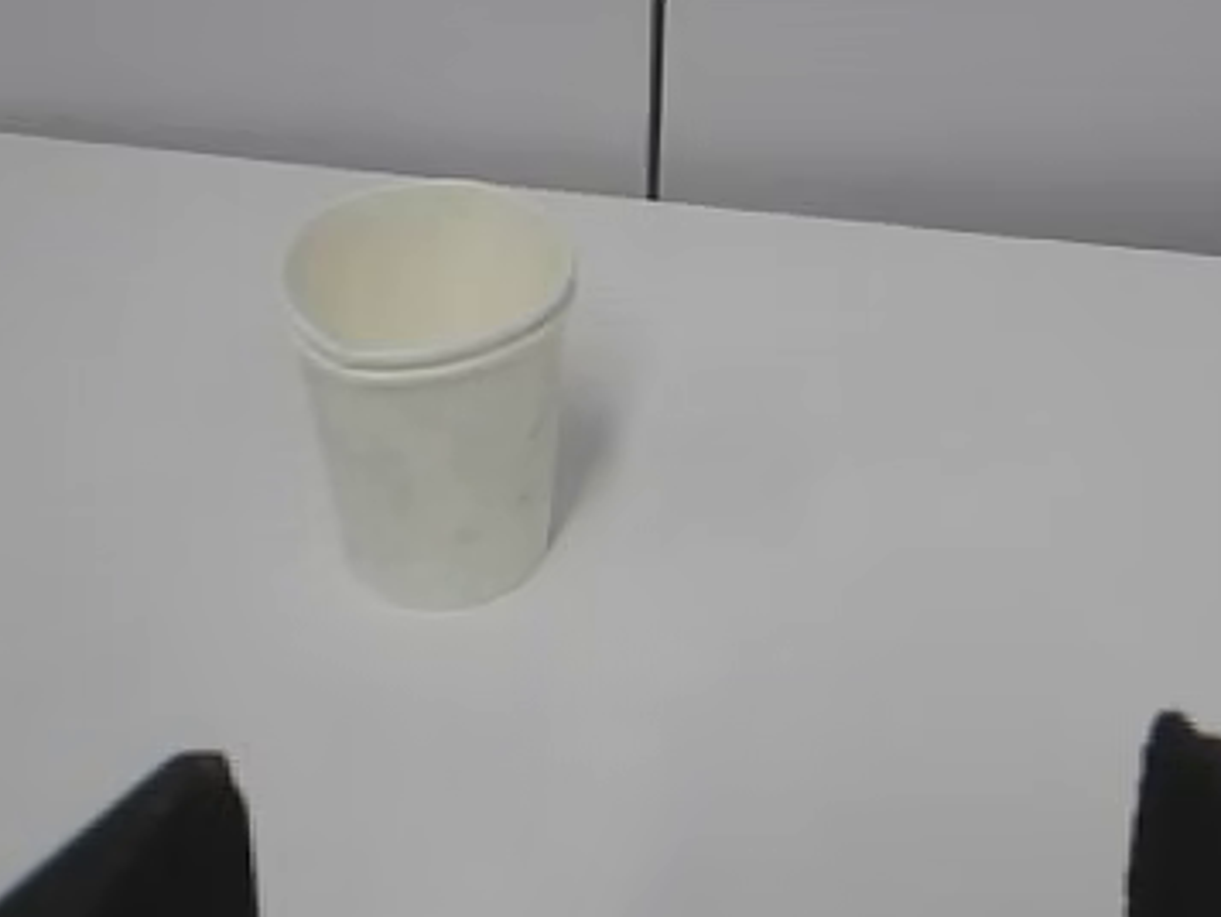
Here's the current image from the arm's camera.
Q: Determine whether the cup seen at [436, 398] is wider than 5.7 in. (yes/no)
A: No.
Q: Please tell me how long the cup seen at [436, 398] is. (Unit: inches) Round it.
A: It's about 4 in long.
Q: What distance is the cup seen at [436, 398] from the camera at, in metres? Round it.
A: Depth: 0.38 m.
